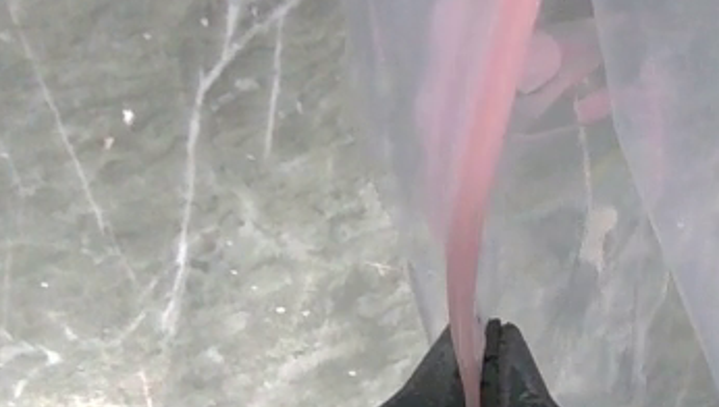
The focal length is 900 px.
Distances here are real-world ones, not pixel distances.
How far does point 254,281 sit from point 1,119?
0.385ft

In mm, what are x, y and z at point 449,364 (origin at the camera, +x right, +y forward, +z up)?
(12, 118, -21)

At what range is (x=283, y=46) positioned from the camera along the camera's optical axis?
39.0 centimetres

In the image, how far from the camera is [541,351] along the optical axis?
16.80 inches

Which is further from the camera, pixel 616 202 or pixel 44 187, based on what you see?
pixel 616 202

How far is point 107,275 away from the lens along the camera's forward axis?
39.8 cm

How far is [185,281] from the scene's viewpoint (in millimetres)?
402

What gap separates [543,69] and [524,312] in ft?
0.378

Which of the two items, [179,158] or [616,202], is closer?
[179,158]

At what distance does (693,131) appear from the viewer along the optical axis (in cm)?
41.5

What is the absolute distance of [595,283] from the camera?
1.391 feet

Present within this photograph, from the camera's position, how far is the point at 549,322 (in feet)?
1.394

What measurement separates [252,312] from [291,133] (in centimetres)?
8.0

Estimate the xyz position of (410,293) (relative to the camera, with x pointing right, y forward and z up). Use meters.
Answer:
(0.025, 0.415, -0.042)

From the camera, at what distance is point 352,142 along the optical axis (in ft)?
1.310

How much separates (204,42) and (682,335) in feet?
0.871

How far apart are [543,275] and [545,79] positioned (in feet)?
0.303

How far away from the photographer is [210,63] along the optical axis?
0.388 meters

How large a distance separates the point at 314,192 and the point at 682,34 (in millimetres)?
184

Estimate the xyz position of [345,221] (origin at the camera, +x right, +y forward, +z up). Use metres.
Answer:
(-0.004, 0.405, -0.008)
